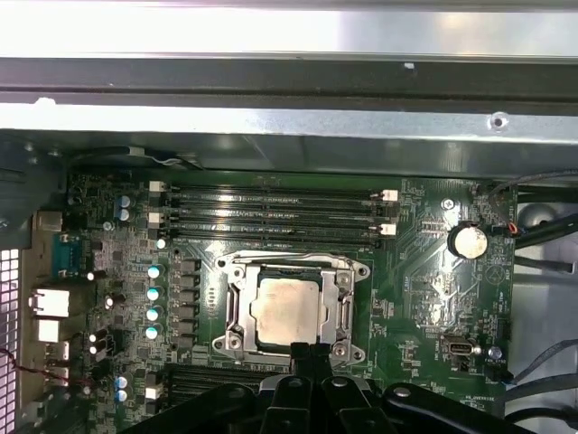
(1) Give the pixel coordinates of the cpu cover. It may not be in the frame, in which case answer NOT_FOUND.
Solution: (238, 308)
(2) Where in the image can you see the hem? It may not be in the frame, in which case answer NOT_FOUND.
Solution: NOT_FOUND
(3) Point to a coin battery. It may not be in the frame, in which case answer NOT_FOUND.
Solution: (469, 242)
